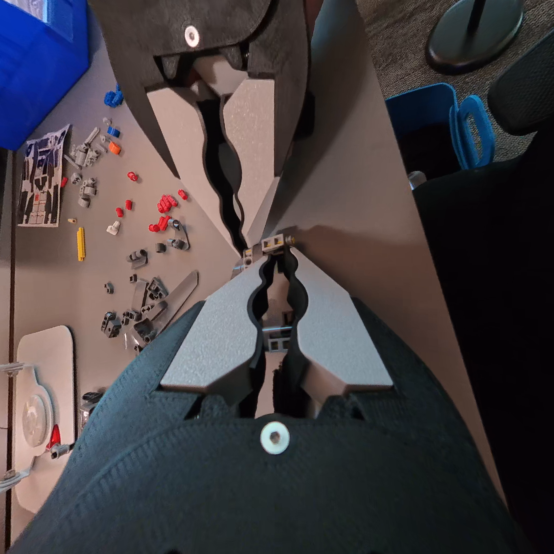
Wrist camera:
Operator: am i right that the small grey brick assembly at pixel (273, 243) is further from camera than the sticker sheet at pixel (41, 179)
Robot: no
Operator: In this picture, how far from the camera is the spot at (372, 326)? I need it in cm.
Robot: 8.1 cm
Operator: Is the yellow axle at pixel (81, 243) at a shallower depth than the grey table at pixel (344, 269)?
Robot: no
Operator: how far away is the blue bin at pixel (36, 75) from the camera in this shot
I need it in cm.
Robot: 31.6 cm
